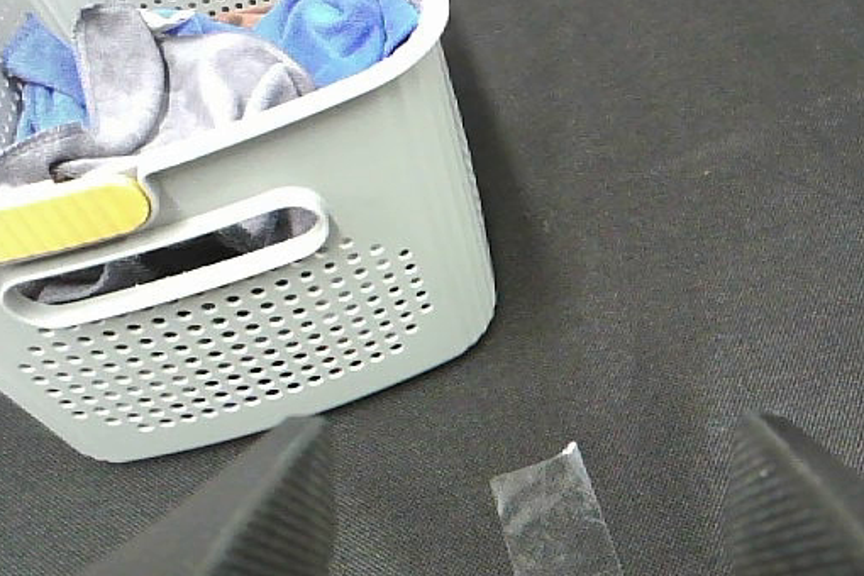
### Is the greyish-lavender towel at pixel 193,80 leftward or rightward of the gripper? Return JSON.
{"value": "left"}

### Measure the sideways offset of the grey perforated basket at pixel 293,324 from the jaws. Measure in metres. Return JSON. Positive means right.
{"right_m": -0.10}

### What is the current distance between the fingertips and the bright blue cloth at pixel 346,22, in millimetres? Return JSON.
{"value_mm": 439}

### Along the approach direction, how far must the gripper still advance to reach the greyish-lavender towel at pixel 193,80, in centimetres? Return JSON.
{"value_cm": 40}

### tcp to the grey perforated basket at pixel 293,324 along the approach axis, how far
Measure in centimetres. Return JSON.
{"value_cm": 23}

